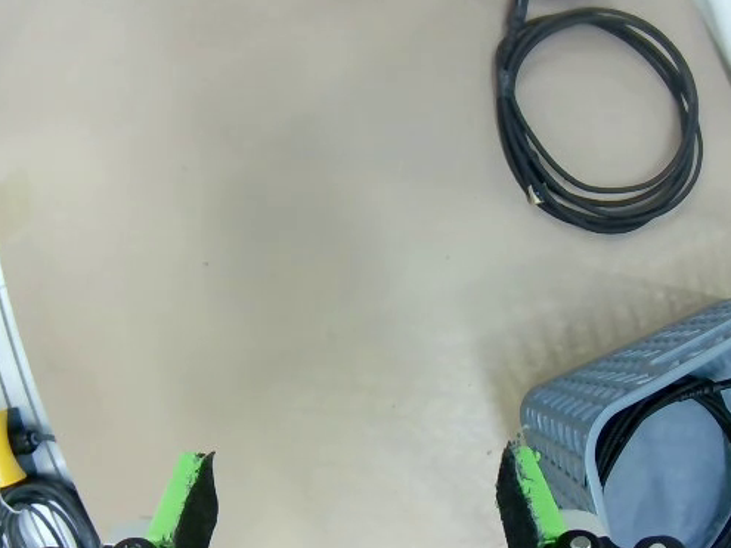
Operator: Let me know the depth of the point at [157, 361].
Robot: Roughly 12.9 inches
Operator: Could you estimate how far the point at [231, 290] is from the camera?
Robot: Roughly 13.1 inches
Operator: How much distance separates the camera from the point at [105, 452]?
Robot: Roughly 12.6 inches
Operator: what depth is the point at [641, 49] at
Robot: Roughly 13.8 inches
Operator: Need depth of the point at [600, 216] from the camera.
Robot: Roughly 13.1 inches
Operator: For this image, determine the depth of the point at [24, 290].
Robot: Roughly 12.9 inches
